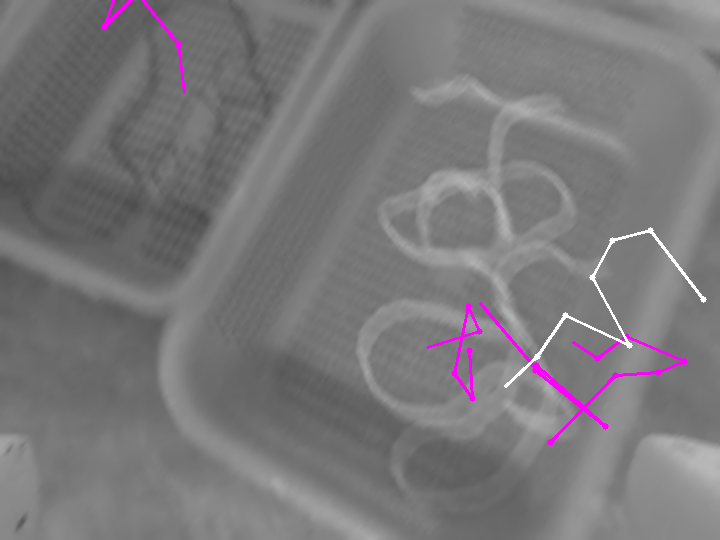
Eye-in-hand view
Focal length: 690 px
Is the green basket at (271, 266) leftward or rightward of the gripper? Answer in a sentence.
To reach the green basket at (271, 266), the hand has to go left.

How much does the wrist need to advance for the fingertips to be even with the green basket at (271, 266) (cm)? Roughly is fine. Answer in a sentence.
The forward distance from the fingertips along the gripper's axis to the green basket at (271, 266) is 36 centimeters.

